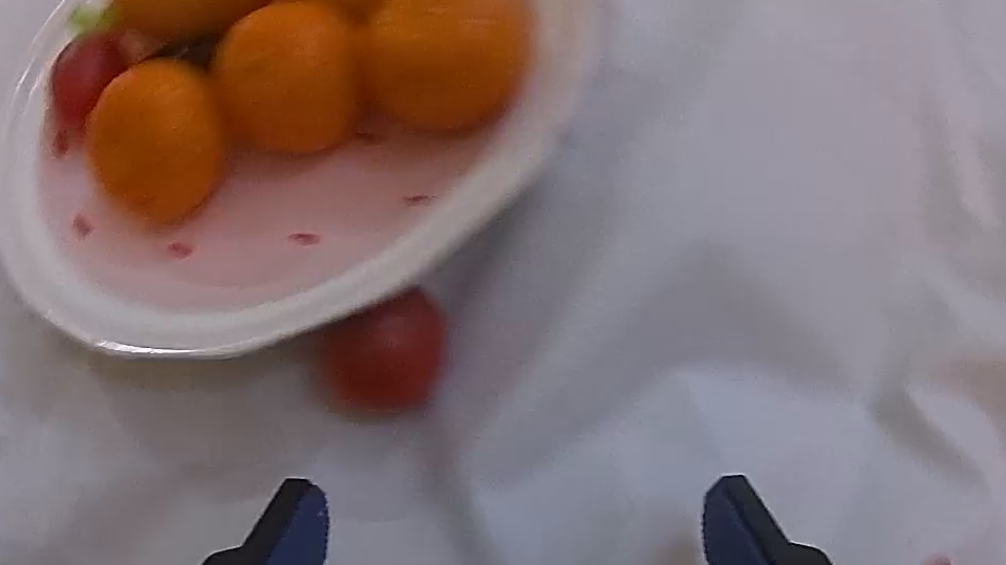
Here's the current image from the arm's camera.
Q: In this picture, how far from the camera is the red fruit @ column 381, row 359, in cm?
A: It's about 14.2 cm away.
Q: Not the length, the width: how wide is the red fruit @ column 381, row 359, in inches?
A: Best guess: 1.2 in.
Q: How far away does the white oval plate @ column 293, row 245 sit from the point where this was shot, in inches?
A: Depth: 6.6 in.
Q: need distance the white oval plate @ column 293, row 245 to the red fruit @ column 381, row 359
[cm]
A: Approximately 5.0 cm.
